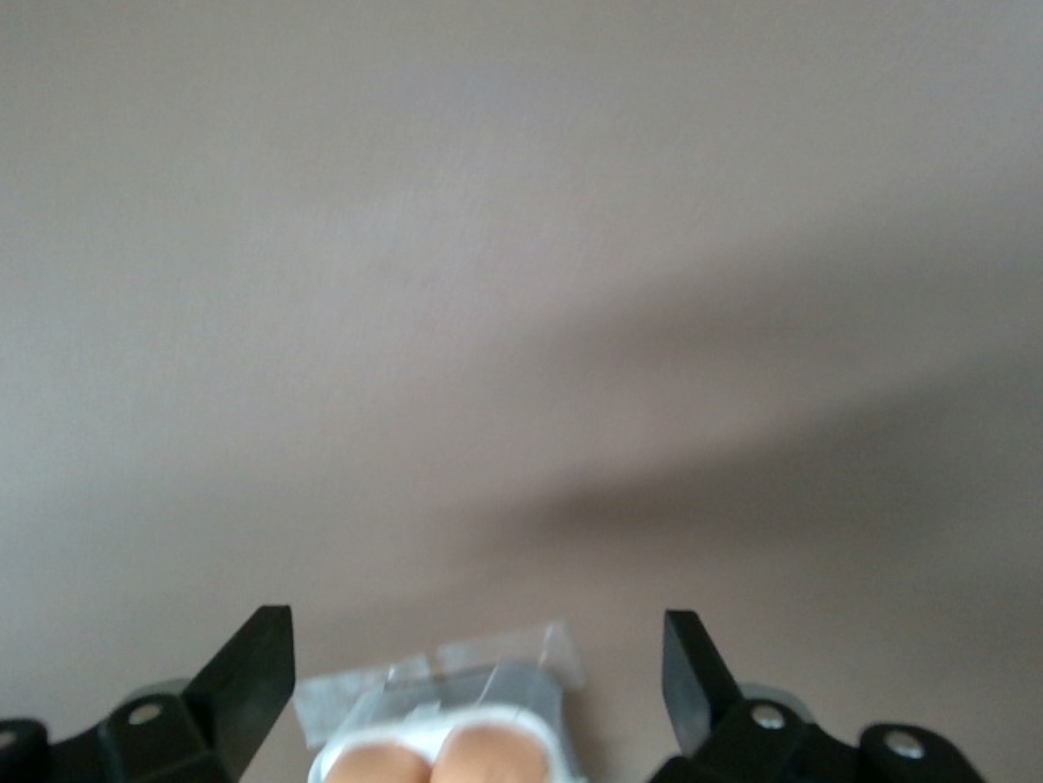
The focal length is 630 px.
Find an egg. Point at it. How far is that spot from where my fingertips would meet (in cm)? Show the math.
Where the fingertips would meet: pixel (483, 623), depth ≈ 16.4 cm
Egg: pixel (479, 754), depth ≈ 23.1 cm
Forward = object depth - fingertip depth = 23.1 - 16.4 = 6.7 cm
Right of the fingertips ≈ -0.6 cm
Down from the fingertips ≈ 7.3 cm
Straight-line distance = sqrt(forward^2 + right^2 + down^2) = sqrt(6.7^2 + (-0.6)^2 + 7.3^2) = 9.9 cm
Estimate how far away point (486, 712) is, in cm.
24.1
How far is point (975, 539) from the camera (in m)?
0.223
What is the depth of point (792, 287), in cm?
21.5
